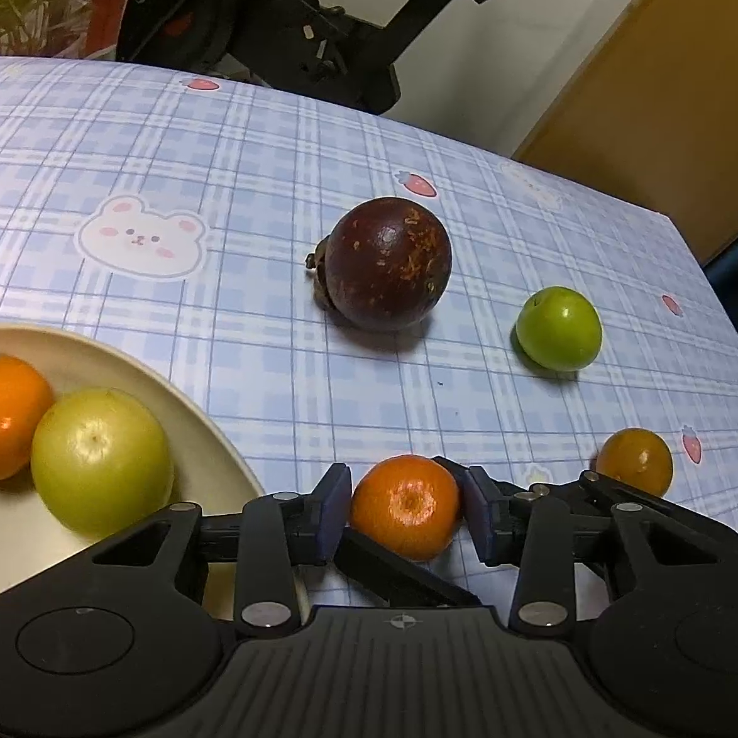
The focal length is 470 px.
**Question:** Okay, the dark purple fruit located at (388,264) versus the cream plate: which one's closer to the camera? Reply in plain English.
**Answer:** Closer: the cream plate

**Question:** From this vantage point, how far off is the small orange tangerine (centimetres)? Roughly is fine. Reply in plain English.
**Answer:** It's about 14 centimetres away.

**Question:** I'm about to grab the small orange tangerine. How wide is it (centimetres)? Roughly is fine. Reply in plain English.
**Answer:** I'd estimate 3 centimetres.

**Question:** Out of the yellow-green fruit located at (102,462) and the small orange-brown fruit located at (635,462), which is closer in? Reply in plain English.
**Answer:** The yellow-green fruit is the nearer one.

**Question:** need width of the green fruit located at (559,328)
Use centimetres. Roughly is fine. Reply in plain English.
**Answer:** About 5 centimetres.

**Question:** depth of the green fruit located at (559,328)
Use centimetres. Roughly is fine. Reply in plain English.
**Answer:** Depth: 23 centimetres.

